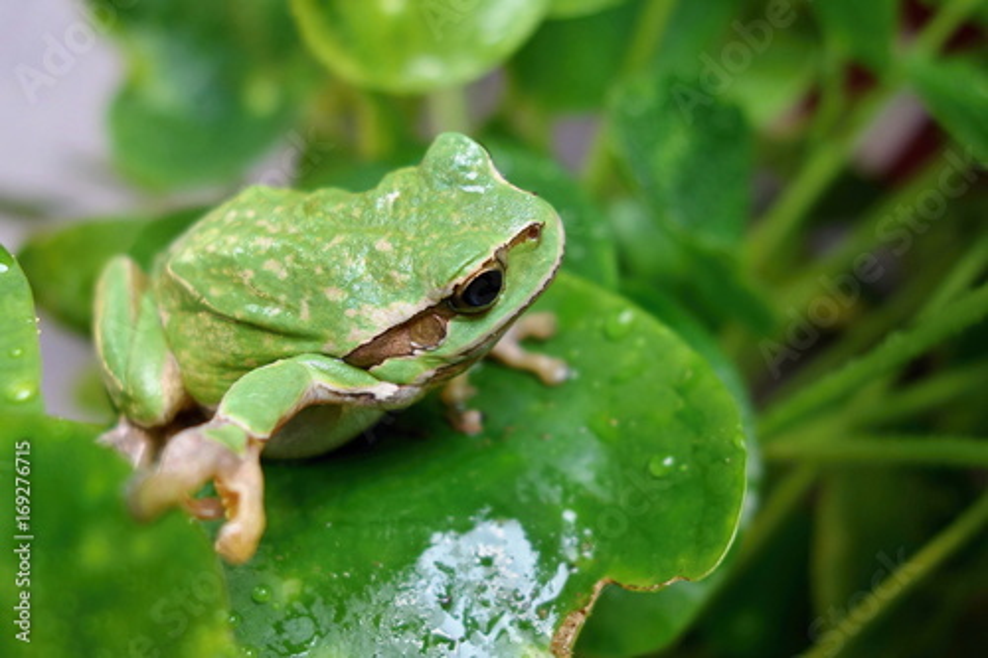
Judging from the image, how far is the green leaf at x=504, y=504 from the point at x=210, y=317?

2.7 cm

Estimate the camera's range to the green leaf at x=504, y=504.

10.8 cm

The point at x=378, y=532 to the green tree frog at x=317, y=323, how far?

1.6 cm

